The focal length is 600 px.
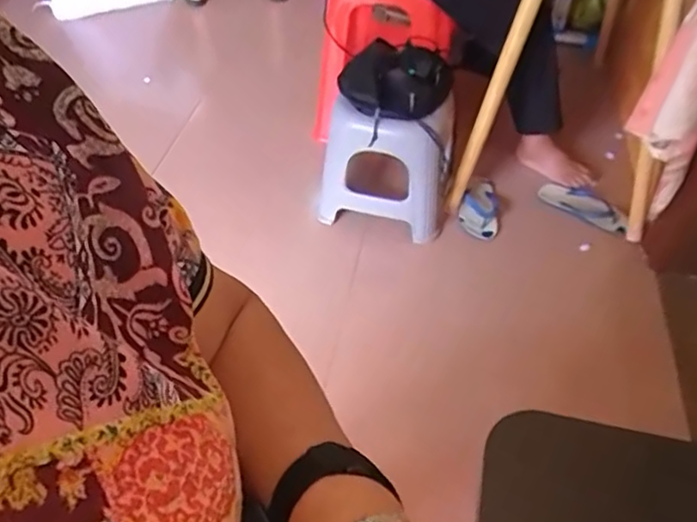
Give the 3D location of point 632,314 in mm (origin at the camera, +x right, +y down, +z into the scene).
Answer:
(687, 130, 1451)

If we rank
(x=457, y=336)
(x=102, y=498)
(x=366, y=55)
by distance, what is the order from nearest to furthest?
(x=102, y=498) < (x=366, y=55) < (x=457, y=336)

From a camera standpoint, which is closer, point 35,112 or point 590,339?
point 35,112

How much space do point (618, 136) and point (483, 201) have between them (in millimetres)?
503

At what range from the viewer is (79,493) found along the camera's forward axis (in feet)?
0.64

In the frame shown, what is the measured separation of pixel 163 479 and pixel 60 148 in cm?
13.1

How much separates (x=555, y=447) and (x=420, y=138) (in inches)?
38.00

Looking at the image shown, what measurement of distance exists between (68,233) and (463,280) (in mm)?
1536

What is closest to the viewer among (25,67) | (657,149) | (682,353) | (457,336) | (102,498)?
(102,498)

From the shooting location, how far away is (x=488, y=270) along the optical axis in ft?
5.35

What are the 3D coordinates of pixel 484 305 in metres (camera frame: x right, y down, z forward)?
(0.375, 0.122, 1.658)

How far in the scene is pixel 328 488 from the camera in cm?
25.9

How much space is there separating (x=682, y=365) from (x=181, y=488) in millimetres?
1630

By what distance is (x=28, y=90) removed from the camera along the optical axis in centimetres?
22.5

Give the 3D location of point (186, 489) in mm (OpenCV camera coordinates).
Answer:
(-60, 85, 224)

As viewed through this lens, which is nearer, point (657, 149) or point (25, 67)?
point (25, 67)

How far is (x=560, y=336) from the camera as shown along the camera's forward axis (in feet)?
4.92

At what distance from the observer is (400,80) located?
130.5 centimetres

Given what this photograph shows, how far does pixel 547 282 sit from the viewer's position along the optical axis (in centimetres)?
154.7

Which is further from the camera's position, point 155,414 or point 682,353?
point 682,353

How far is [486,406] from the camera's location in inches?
65.41

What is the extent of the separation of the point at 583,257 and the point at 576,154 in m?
0.59

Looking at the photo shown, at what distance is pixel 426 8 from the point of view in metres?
1.36
